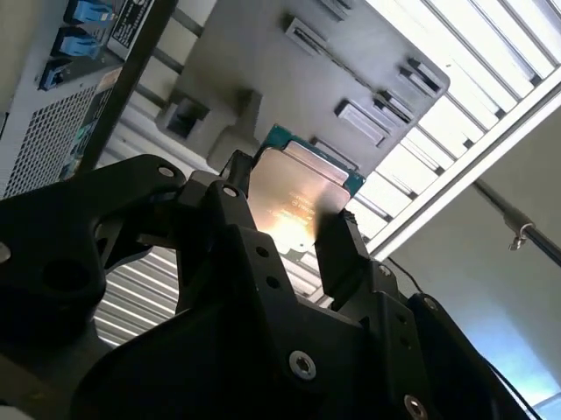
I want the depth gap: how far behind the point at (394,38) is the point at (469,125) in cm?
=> 5.1 cm
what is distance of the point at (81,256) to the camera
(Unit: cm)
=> 6.6 cm
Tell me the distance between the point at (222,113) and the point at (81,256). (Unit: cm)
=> 29.9 cm
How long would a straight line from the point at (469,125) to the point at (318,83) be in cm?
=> 16.8 cm
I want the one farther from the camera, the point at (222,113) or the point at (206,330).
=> The point at (222,113)
